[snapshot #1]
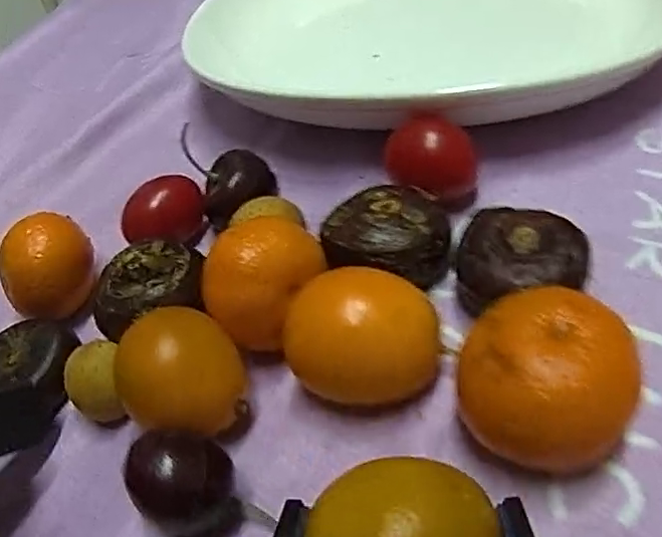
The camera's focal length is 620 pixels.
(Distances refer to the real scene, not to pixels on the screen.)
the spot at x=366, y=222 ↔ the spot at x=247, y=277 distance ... 4.0 cm.
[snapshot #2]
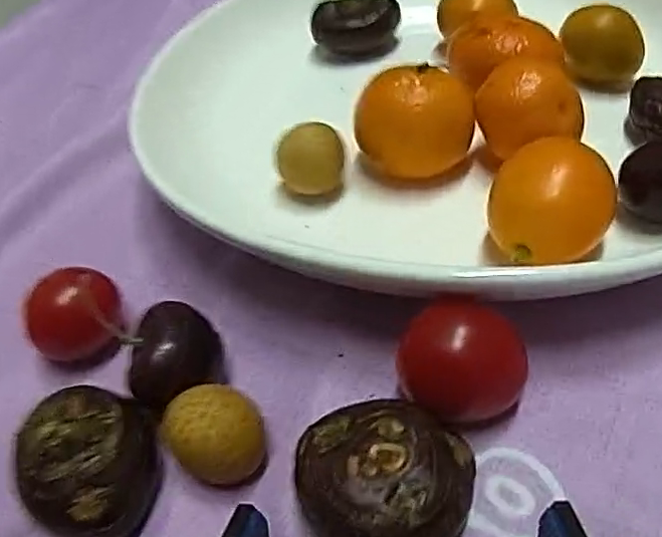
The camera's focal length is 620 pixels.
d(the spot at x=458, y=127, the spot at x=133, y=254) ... 12.1 cm.
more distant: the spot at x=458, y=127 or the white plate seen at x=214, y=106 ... The white plate seen at x=214, y=106.
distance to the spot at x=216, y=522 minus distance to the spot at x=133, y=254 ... -7.6 cm.
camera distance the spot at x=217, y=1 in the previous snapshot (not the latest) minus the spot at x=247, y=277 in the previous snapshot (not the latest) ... 16.2 cm.
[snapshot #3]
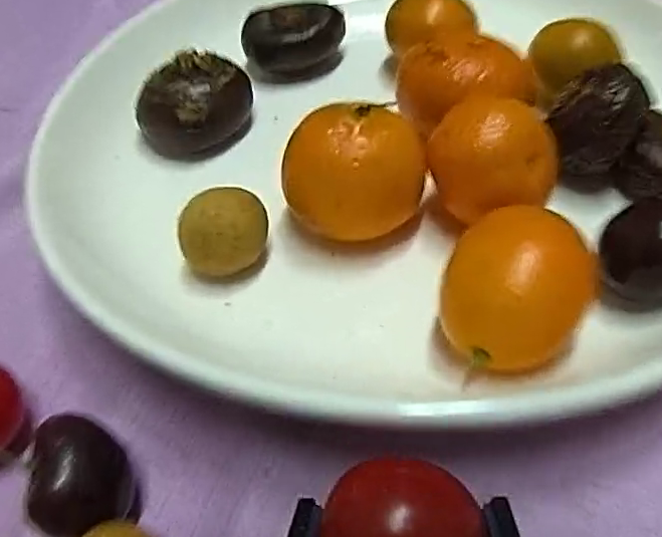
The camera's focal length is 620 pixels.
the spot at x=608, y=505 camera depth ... 12.6 cm.
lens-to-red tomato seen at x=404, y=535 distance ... 9.6 cm.
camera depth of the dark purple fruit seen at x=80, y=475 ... 12.2 cm.
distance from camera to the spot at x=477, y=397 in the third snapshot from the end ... 12.9 cm.
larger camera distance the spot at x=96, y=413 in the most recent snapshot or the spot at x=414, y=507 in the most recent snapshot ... The spot at x=96, y=413 in the most recent snapshot.
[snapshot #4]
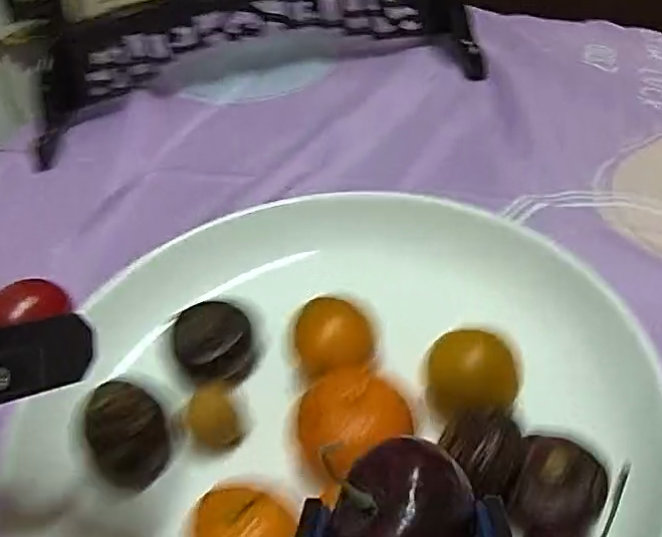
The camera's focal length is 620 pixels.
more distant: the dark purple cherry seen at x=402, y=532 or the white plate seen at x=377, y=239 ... The white plate.
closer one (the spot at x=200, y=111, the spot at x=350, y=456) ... The spot at x=350, y=456.
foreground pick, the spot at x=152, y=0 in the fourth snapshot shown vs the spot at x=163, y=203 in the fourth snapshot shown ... The spot at x=163, y=203 in the fourth snapshot shown.
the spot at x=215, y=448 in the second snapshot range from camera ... 13.6 cm.
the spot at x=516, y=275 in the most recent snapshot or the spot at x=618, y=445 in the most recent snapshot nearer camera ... The spot at x=618, y=445 in the most recent snapshot.
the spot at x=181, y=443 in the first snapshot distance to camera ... 13.6 cm.
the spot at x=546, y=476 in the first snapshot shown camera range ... 13.6 cm.
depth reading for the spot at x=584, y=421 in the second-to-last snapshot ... 14.1 cm.
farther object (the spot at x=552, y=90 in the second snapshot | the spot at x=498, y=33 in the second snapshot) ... The spot at x=498, y=33 in the second snapshot.
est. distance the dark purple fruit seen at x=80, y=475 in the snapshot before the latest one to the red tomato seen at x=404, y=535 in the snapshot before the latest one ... 7.2 cm.
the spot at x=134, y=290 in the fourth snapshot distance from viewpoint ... 28.2 cm.
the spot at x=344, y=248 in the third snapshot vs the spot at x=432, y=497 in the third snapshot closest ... The spot at x=432, y=497 in the third snapshot.
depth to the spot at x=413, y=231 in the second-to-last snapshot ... 18.0 cm.
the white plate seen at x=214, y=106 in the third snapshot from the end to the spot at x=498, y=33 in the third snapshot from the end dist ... 11.9 cm.
